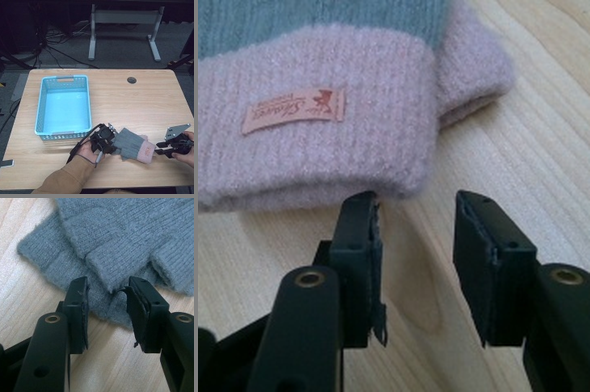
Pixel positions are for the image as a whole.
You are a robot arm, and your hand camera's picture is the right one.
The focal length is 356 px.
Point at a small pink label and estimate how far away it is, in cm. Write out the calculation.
Location: (295, 110)
Opposite edges: (245, 116), (343, 101)
Size in the image = √((343 − 245)² + (116 − 101)²) = 99 px
True size ≈ 3.1 cm
Depth = focal length × true size ÷ size in the image = 356 × 3.1 ÷ 99 = 11.1 cm
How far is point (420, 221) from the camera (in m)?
0.13
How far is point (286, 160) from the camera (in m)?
0.10
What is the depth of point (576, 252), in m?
0.12
